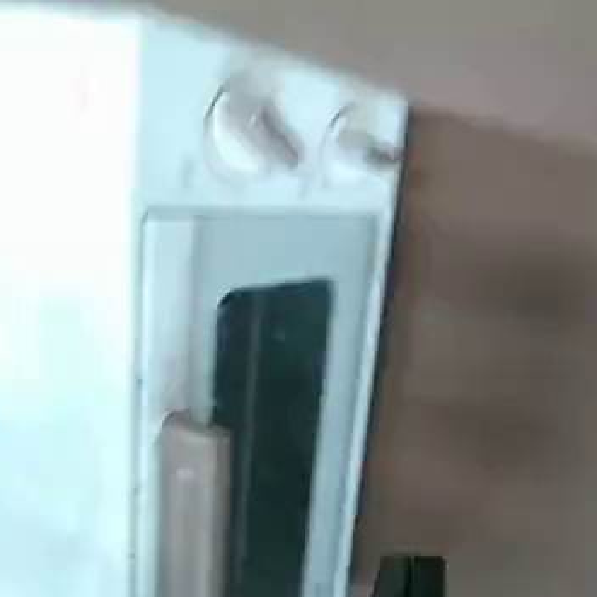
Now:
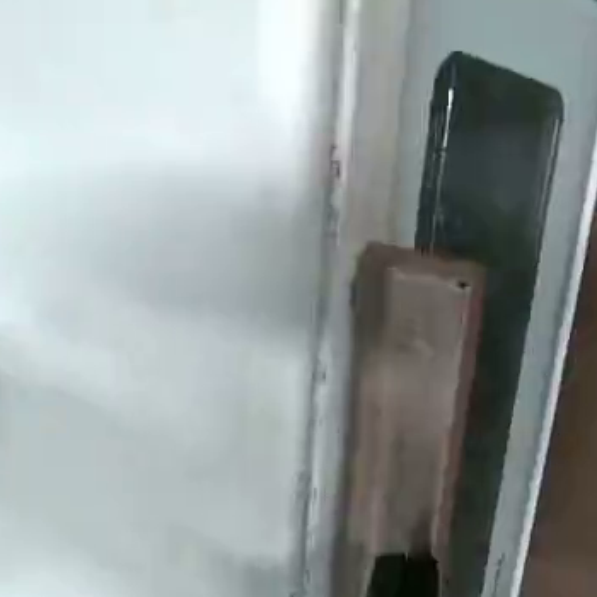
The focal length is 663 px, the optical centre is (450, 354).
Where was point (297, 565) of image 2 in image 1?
[134, 593]
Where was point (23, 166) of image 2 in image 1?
out of view
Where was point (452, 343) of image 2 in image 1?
[215, 469]
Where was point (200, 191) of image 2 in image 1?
[72, 382]
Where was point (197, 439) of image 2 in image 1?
[75, 518]
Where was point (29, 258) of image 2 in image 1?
out of view
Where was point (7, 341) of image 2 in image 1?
out of view
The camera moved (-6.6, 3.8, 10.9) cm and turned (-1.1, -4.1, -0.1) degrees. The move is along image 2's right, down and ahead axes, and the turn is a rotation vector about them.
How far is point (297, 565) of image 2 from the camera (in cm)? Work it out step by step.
In image 1: (134, 593)
Lens distortion: small
With the camera's turn undone = (134, 593) rotated by (1.1, 4.1, 0.1) degrees = (192, 571)
Disparity in x = 192 − 297 = -105 px
Pixels from centre = 192 − 450 = -258 px
Depth = (focal length × move right − pixels from centre × move ahead) ÷ disparity = (663 × (-6.6) − (-258) × 10.9) ÷ (-105) = (-4375.8 − (-2812.2)) ÷ (-105) = -1563.6 ÷ (-105) = 14.9 cm
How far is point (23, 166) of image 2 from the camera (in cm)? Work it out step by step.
In image 1: out of view, so can't triangulate
Depth ≈ 16.0 cm
